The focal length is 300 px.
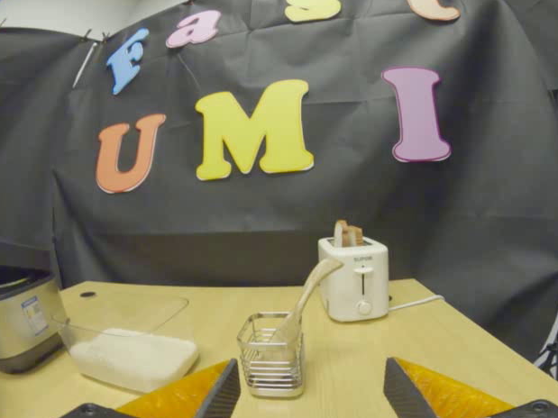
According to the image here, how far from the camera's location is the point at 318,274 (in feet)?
1.278

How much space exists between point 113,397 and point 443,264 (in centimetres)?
83.1

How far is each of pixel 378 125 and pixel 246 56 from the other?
0.533 metres

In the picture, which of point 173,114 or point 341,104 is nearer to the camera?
point 341,104

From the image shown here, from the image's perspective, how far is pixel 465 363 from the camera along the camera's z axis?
12.03 inches

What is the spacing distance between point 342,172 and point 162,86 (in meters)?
0.772

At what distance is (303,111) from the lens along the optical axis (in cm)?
78.7

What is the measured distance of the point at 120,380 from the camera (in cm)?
29.1

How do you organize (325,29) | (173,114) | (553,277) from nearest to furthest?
1. (553,277)
2. (325,29)
3. (173,114)

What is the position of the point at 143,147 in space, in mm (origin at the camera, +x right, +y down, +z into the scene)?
(-484, -256, 937)

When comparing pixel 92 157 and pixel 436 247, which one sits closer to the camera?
pixel 436 247

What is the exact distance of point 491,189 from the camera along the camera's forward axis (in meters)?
0.630

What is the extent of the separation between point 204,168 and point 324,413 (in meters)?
0.790

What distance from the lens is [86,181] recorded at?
95.4cm

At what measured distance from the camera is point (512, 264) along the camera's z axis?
0.590 meters

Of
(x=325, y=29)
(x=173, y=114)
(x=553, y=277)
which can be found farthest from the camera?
(x=173, y=114)

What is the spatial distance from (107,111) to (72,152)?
246 millimetres

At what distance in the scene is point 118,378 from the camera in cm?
29.2

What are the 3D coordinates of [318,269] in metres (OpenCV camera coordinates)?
(0.055, 0.096, 0.393)

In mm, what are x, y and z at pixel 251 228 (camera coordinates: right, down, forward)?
(-80, 61, 820)

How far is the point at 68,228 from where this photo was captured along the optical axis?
37.57 inches

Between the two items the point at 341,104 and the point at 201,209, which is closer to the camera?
the point at 341,104

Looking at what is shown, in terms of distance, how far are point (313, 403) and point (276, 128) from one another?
2.471 ft
